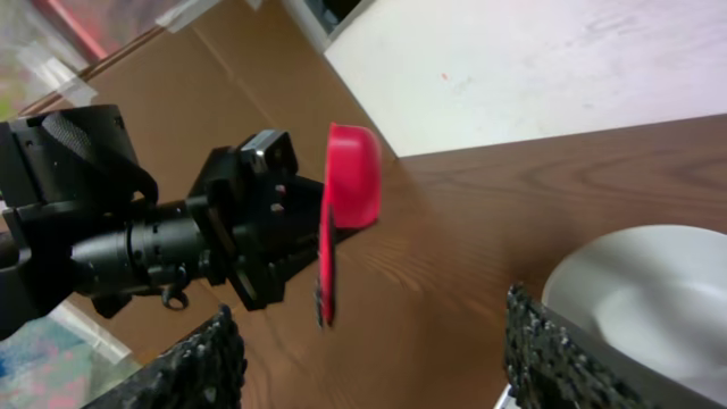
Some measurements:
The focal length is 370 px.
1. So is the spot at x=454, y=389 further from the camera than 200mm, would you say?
Yes
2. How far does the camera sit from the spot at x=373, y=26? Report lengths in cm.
77.8cm
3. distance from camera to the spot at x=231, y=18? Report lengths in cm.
87.9cm
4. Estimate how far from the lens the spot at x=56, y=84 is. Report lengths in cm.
71.9cm
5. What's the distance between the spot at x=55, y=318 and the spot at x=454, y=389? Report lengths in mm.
832mm
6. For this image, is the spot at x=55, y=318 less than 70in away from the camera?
Yes
